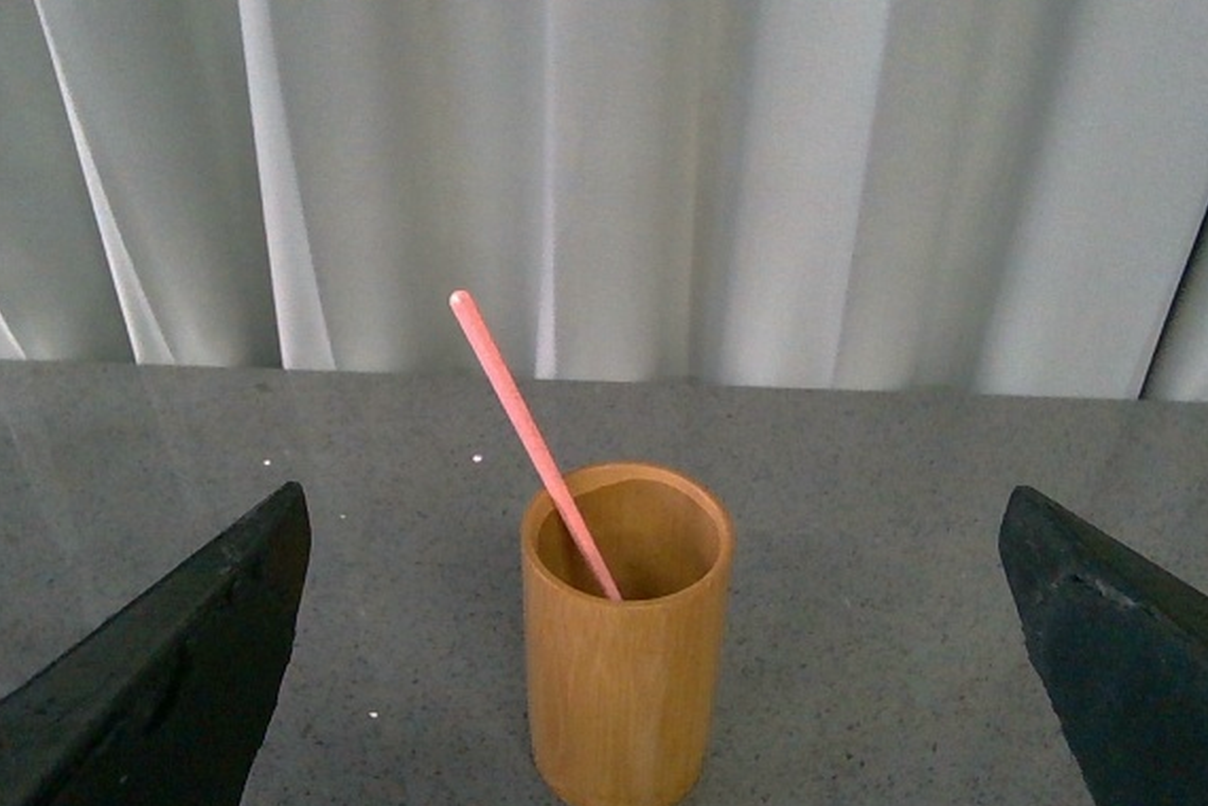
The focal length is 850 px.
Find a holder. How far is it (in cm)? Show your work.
Pixel: (622, 692)
Opposite edges: (526, 639), (721, 639)
Size in pixels = 721 - 526 = 195 px
True size ~ 7.5 cm
Depth = focal length * true size / size in pixels = 850 * 7.5 / 195 = 32.7 cm
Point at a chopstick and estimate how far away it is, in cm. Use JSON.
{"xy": [528, 423], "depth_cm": 33.3}
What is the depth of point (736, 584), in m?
0.470
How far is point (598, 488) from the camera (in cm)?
35.4
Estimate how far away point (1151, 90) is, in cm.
52.3
